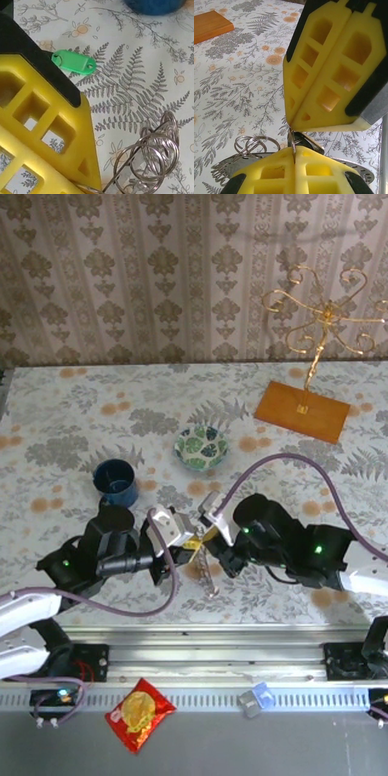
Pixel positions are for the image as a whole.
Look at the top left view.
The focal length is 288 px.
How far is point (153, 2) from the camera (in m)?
0.306
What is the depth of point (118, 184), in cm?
25.0
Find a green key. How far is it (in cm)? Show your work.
Location: (73, 63)
Endpoints: (51, 55), (95, 68)
Span in pixels = sqrt((95 - 51)^2 + (68 - 55)^2) = 46 px
Physical span: about 5.1 cm
Depth = focal length * physical span / span in pixels = 288 * 5.1 / 46 = 31.9 cm
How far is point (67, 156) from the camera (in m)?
0.097
